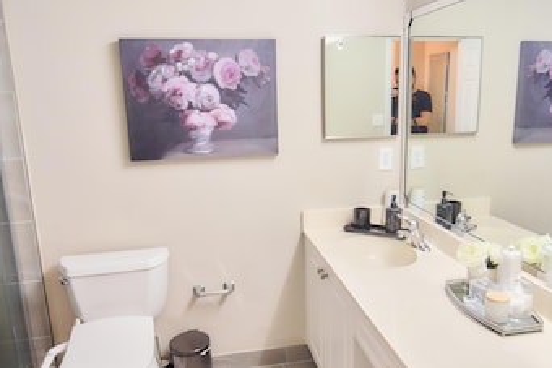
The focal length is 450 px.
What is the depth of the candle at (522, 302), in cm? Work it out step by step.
Edge pixels: (519, 282), (519, 317)
Physical size ~ 10.7 cm
Size in pixels = 317 - 282 = 35 px
Depth = focal length * physical size / size in pixels = 450 * 10.7 / 35 = 137.6 cm
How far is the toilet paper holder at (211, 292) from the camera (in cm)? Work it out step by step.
Edge pixels: (192, 292), (235, 288)
Physical size ~ 23.0 cm
Size in pixels = sqrt((235 - 192)**2 + (292 - 288)**2) = 43 px
Depth = focal length * physical size / size in pixels = 450 * 23.0 / 43 = 240.7 cm
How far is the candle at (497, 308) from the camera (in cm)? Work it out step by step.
Edge pixels: (498, 290), (498, 323)
Physical size ~ 10.0 cm
Size in pixels = 323 - 290 = 33 px
Depth = focal length * physical size / size in pixels = 450 * 10.0 / 33 = 136.4 cm
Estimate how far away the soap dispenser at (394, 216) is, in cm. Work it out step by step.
Edge pixels: (393, 193), (393, 234)
Physical size ~ 21.4 cm
Size in pixels = 234 - 193 = 41 px
Depth = focal length * physical size / size in pixels = 450 * 21.4 / 41 = 234.9 cm
